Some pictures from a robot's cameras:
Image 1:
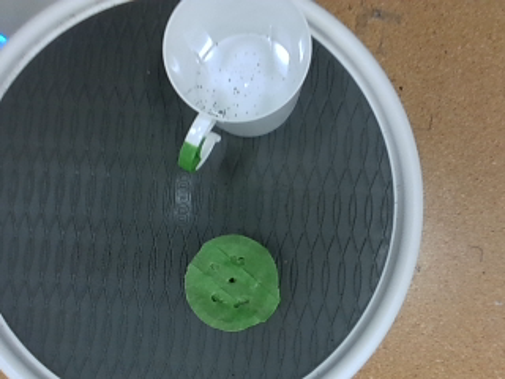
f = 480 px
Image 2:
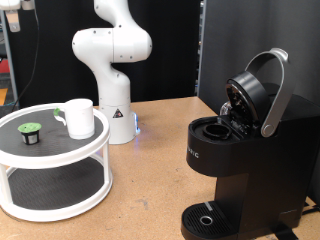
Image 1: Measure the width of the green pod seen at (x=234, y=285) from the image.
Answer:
approx. 5.2 cm
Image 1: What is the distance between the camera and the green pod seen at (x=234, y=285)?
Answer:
approx. 27.1 cm
